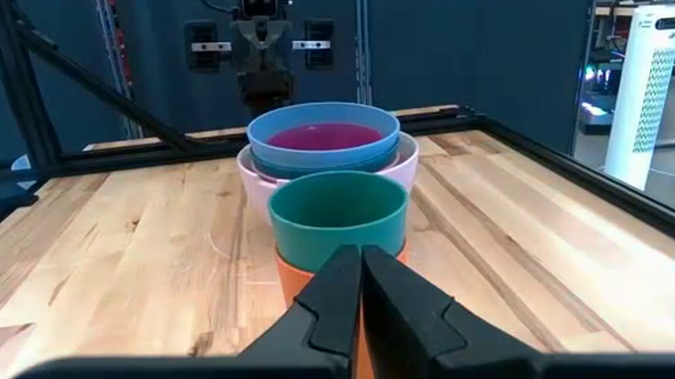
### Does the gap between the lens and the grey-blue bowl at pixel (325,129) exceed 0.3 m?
yep

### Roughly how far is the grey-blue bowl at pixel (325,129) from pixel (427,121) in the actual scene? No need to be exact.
0.4 m

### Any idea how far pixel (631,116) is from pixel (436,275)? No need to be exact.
2.1 m

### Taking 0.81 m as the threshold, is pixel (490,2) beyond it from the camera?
yep

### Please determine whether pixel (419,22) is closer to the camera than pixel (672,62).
yep

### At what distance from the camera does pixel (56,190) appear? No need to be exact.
0.6 m

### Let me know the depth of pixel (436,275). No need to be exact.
0.4 m

